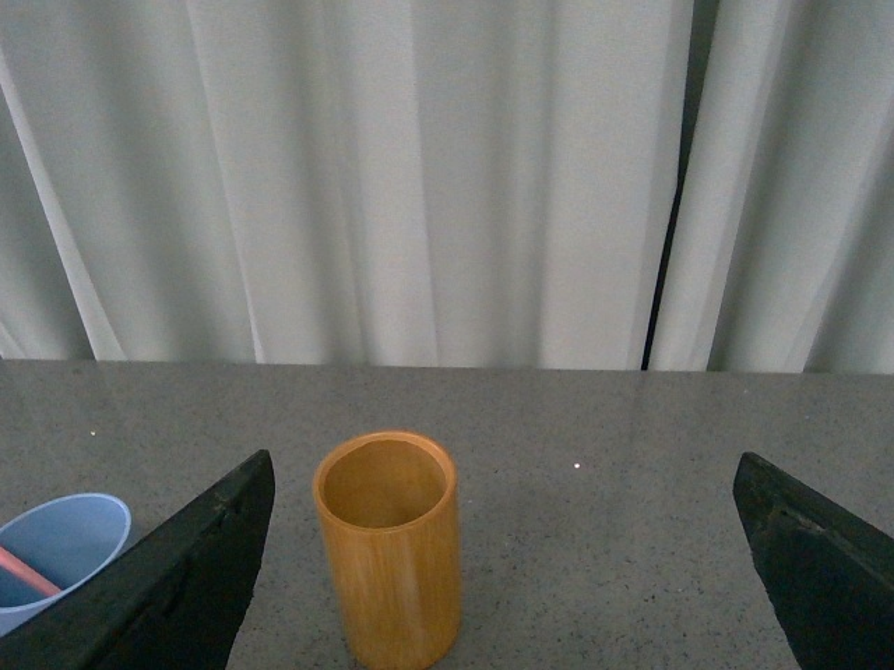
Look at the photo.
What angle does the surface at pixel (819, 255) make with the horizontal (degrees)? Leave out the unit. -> 87
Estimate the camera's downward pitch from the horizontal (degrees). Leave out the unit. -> 29
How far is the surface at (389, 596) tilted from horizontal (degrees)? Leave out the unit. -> 89
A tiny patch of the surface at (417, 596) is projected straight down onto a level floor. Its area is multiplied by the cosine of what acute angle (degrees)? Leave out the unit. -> 90
